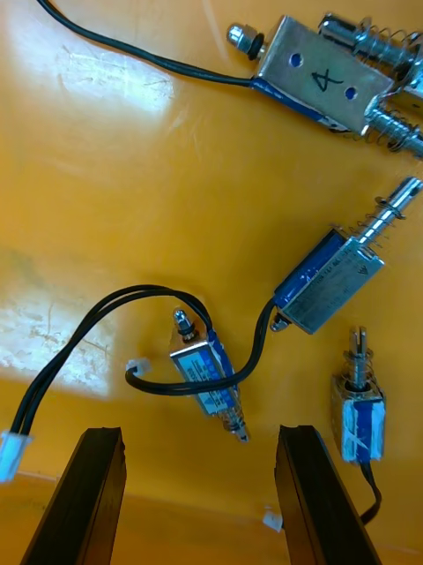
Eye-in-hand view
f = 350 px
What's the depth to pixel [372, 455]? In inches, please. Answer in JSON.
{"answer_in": 5.0}
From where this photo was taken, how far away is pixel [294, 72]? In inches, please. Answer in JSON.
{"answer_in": 3.1}
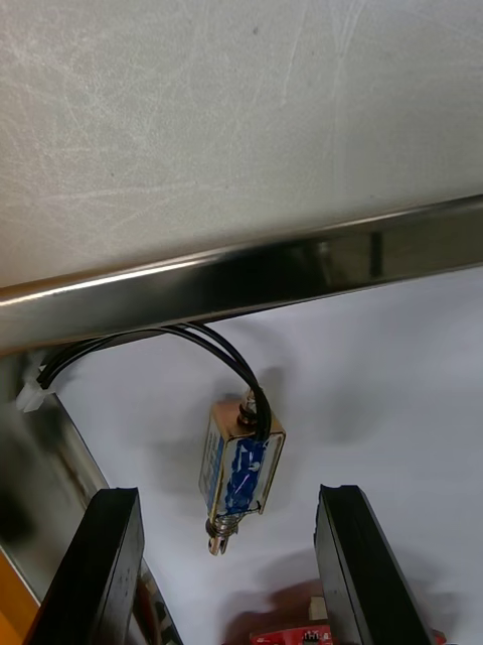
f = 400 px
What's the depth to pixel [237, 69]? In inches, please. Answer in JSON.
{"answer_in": 3.1}
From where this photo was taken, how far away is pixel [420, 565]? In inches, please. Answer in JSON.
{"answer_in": 5.4}
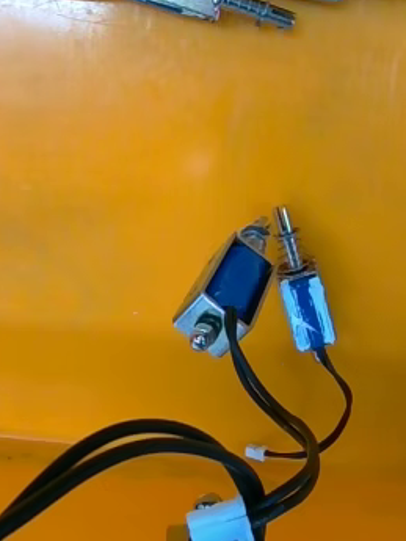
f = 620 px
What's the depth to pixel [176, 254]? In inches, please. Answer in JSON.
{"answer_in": 8.9}
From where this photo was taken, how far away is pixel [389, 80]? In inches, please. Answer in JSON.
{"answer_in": 8.1}
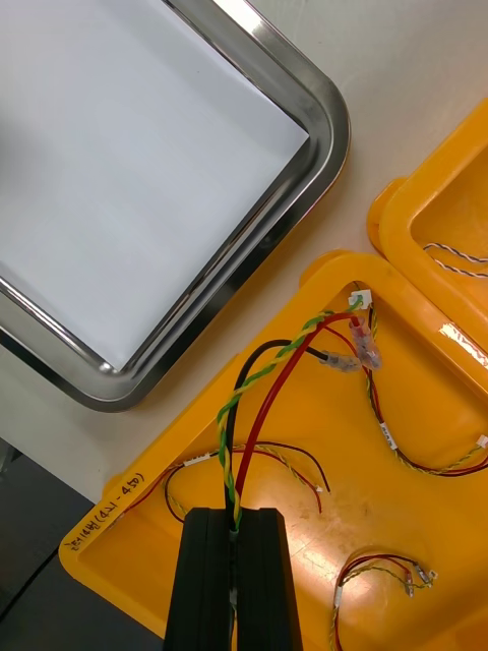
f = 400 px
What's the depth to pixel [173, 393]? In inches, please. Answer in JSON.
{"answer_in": 12.3}
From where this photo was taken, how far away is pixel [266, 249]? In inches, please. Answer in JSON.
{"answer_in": 9.4}
